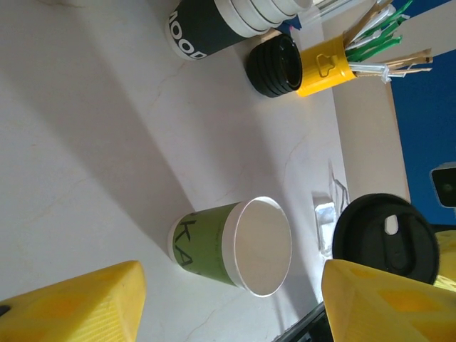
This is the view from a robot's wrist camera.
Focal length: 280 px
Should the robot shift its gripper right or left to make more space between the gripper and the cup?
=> Left.
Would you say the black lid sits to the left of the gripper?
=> Nope.
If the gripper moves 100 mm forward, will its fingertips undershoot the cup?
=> Yep.
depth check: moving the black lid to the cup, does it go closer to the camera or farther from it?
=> Farther.
